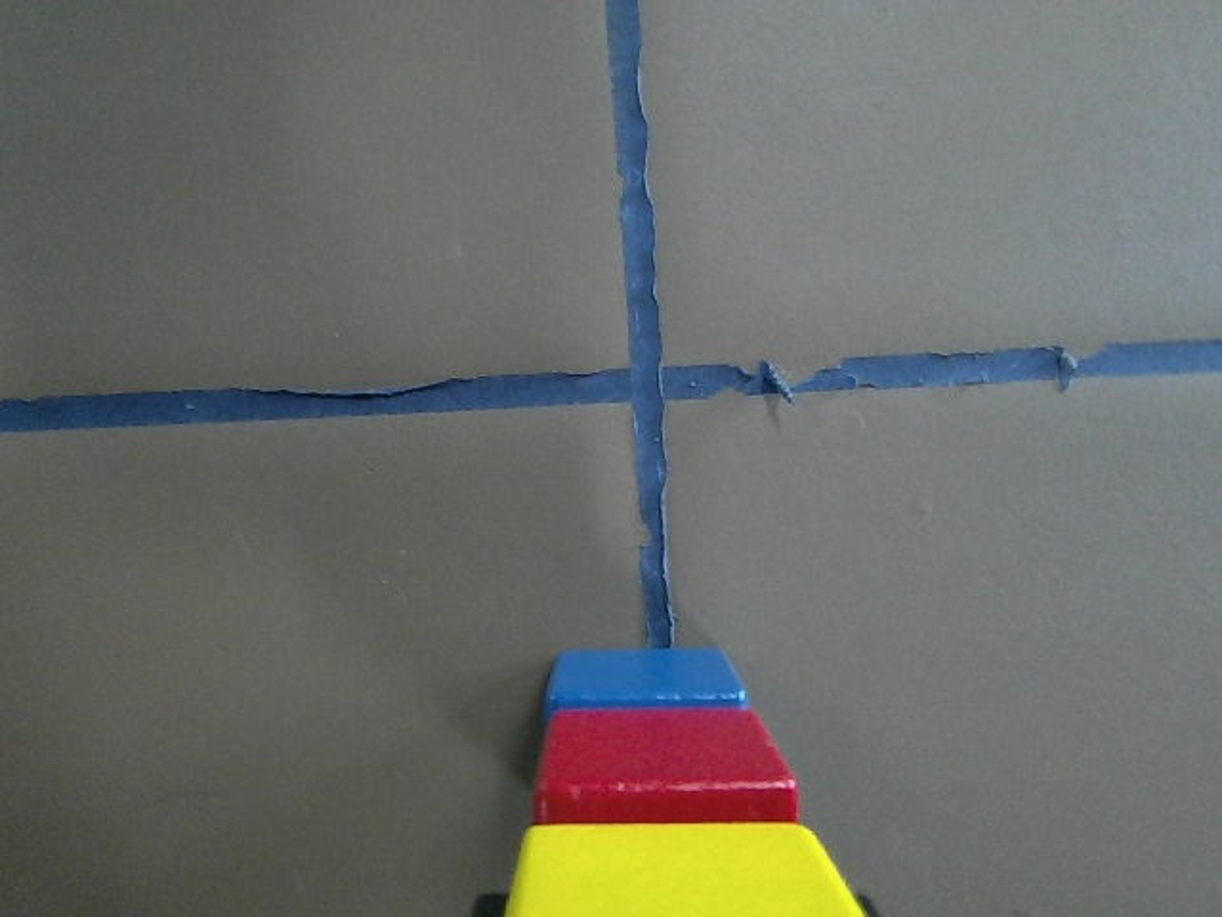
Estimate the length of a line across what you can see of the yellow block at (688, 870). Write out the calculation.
Physical size ~ 4.9 cm
Edge pixels: (518, 870), (835, 870)
Size in the image = 835 - 518 = 317 px
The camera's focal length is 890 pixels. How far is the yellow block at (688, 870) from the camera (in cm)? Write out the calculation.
Depth = focal length * physical size / size in the image = 890 * 4.9 / 317 = 13.8 cm
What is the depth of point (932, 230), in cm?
26.6
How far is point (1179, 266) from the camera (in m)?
0.267
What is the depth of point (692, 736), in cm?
19.4
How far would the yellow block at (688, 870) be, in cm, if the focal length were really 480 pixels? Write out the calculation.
Depth = focal length * physical size / size in the image = 480 * 4.9 / 317 = 7.4 cm
